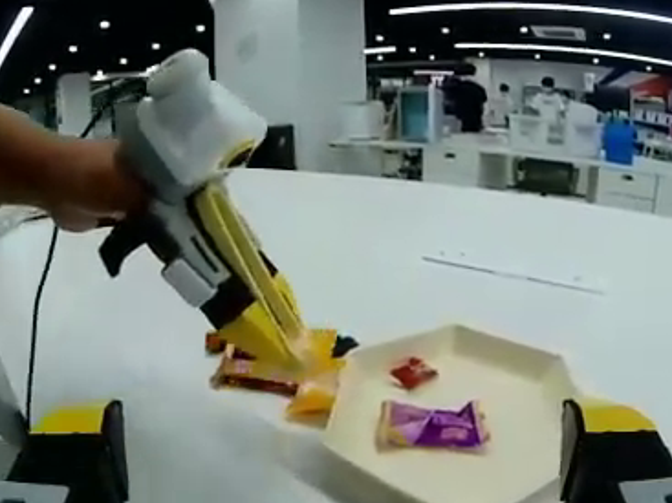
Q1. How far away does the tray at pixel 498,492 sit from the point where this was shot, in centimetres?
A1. 20.8 cm.

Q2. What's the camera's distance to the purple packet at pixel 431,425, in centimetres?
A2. 26.0 cm.

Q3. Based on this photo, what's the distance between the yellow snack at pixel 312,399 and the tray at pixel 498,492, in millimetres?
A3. 165 mm.

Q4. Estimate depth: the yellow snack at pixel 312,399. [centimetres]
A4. 30.2 cm.

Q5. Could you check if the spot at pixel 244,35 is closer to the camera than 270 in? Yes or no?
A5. Yes.

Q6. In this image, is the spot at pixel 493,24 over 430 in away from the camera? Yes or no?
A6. No.

